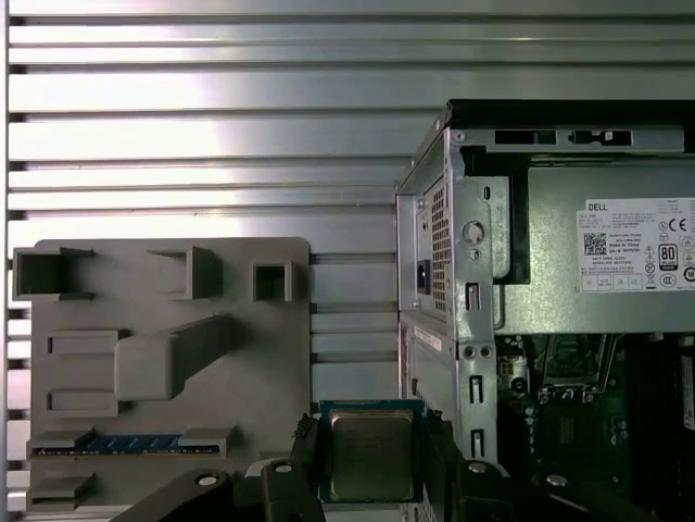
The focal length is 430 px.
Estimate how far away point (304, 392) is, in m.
0.340
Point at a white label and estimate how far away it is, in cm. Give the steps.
Pixel: (635, 241)
Endpoints: (635, 199), (637, 290)
Span in pixels = √((637 - 635)² + (290 - 199)²) = 91 px
Actual span ≈ 4.2 cm
Depth = focal length × actual span / span in pixels = 430 × 4.2 / 91 = 19.8 cm
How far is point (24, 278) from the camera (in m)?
0.301
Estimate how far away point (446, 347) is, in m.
0.190
